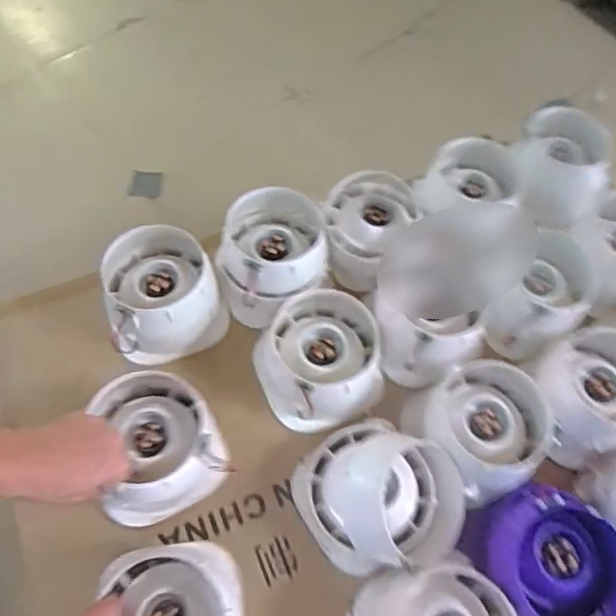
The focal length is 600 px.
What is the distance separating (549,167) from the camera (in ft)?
2.704

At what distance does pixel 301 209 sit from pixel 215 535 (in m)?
0.397

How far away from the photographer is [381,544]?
0.569 m

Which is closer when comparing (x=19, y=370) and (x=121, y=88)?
(x=19, y=370)

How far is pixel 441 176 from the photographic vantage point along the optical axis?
80.9cm

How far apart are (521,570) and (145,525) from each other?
38.0 centimetres

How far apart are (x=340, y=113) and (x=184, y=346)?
48.76 inches

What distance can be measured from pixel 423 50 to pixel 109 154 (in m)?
0.979

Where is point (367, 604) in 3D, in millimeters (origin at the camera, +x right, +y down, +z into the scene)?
(59, 293, 597)

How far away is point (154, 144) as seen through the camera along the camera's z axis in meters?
1.706

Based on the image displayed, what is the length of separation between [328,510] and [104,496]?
0.228 metres

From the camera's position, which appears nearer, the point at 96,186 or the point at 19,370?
the point at 19,370

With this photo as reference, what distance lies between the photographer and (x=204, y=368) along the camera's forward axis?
2.293ft

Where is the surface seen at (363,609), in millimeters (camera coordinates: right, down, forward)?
(55, 298, 596)

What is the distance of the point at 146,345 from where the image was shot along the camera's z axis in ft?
2.262

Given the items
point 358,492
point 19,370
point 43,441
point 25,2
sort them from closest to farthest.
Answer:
point 43,441, point 358,492, point 19,370, point 25,2

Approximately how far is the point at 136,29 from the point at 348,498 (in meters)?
1.478

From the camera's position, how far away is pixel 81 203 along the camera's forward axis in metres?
1.714

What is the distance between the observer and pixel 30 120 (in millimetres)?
1670

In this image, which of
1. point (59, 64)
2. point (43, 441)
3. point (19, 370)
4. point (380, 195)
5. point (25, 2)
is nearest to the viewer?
point (43, 441)

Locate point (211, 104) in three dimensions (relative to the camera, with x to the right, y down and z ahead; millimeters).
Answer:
(-267, -563, 1670)

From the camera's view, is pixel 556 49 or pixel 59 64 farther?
pixel 556 49

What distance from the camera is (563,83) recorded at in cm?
180.9
